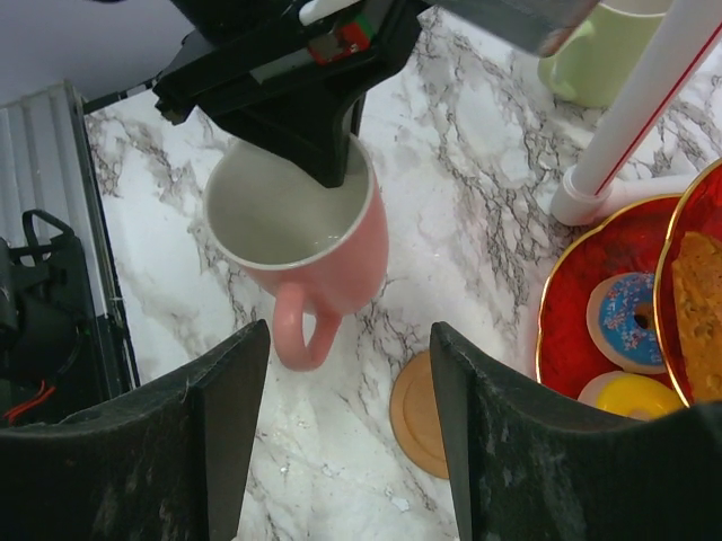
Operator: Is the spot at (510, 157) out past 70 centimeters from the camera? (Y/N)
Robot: N
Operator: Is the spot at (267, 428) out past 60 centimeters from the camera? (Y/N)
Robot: N
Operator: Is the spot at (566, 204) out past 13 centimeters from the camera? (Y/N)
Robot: Y
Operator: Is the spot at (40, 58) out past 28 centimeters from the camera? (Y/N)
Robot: Y
